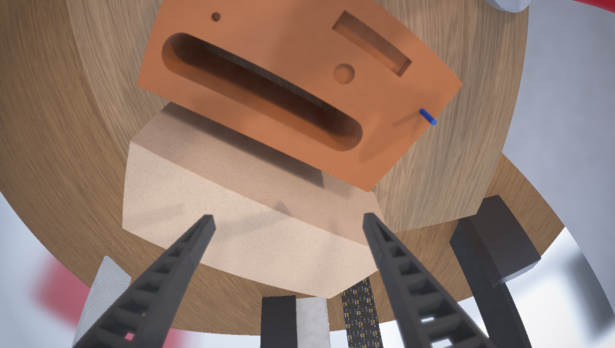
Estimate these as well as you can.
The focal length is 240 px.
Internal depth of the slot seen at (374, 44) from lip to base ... 8 mm
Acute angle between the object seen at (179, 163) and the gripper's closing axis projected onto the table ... 35 degrees
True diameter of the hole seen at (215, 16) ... 6 mm
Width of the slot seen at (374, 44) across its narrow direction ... 14 mm
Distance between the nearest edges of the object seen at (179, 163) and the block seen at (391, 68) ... 27 mm
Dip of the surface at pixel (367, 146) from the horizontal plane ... 0 degrees
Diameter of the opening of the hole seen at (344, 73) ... 14 mm
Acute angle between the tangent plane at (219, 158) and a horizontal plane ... 90 degrees
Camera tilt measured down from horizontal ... 52 degrees
